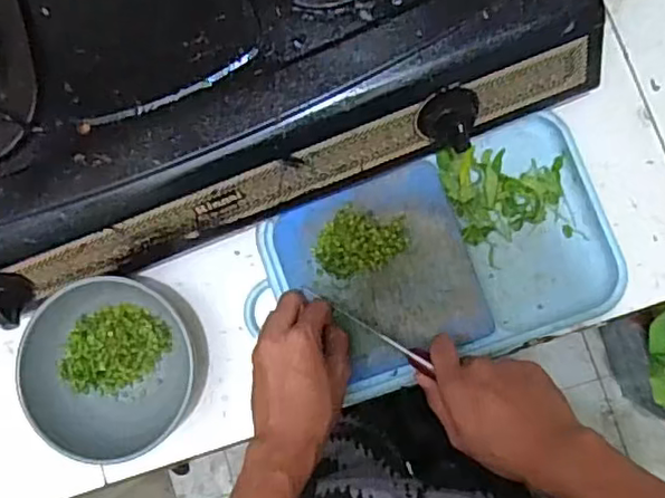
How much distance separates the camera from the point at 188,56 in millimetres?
567

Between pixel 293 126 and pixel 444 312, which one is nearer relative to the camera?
pixel 293 126

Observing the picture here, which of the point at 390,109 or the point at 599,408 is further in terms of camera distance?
the point at 599,408

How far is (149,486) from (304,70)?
38.14 inches

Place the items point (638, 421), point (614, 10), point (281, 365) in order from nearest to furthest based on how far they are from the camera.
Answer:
point (281, 365) < point (614, 10) < point (638, 421)

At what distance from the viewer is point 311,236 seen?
2.110 feet

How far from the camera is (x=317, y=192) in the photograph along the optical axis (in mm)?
644

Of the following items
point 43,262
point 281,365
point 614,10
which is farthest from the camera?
point 614,10

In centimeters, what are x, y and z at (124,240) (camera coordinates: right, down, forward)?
(-18.2, -0.7, 60.3)

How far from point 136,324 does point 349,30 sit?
1.083ft

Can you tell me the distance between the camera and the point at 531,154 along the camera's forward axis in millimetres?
642

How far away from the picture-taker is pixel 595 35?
56.3 centimetres

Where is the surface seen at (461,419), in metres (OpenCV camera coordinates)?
(0.100, 0.133, 0.540)

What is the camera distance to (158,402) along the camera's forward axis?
25.97 inches

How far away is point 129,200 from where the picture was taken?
0.577 meters

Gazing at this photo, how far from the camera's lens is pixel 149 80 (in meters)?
0.569

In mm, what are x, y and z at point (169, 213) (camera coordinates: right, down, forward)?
(-141, -30, 596)

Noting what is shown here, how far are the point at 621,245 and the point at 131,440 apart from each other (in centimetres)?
49.0

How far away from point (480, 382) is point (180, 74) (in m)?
0.346

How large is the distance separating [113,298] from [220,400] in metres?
0.141

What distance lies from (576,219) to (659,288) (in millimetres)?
96

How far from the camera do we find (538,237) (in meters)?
0.641

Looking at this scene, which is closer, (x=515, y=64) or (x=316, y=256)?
(x=515, y=64)
